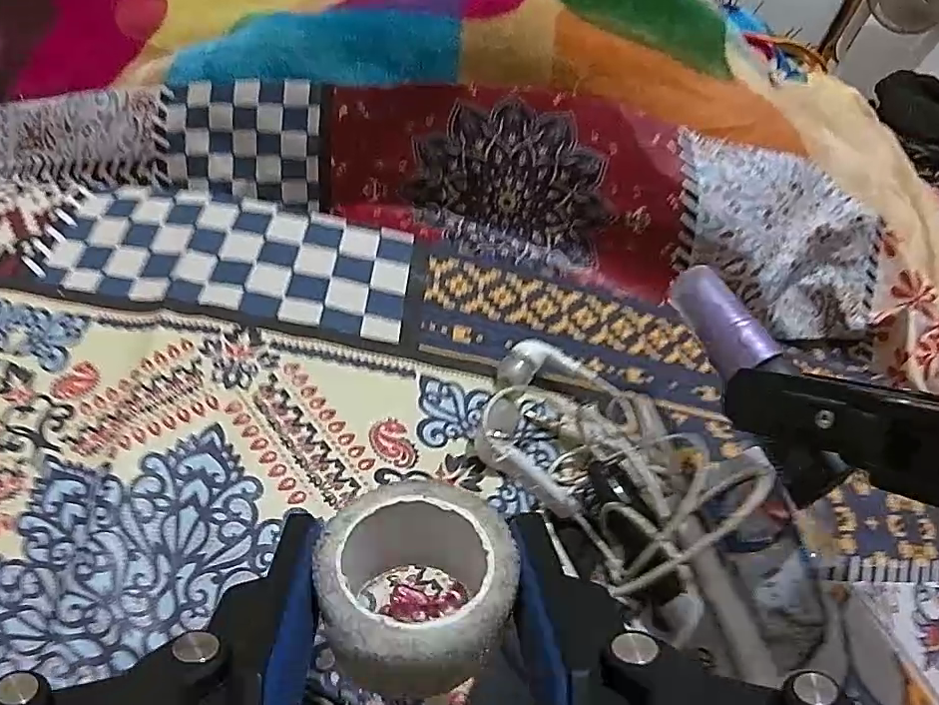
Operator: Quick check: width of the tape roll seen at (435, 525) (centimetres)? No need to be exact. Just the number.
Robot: 3
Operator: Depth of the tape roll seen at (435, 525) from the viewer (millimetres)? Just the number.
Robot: 115
